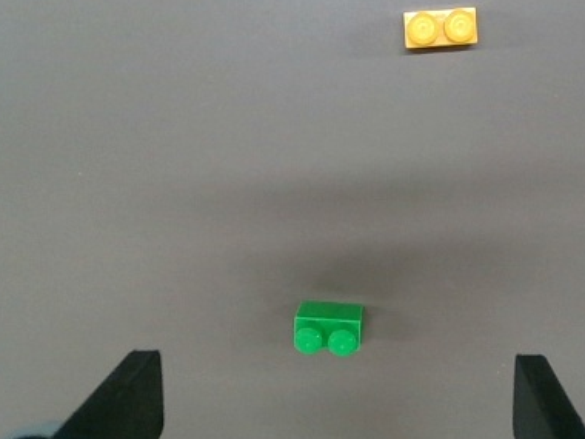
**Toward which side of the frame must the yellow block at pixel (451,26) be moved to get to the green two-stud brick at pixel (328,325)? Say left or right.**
Left.

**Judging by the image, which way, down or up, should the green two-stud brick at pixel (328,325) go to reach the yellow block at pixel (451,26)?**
Up.

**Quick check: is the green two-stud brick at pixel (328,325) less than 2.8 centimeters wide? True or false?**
False.

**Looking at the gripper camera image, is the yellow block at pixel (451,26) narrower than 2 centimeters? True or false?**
False.

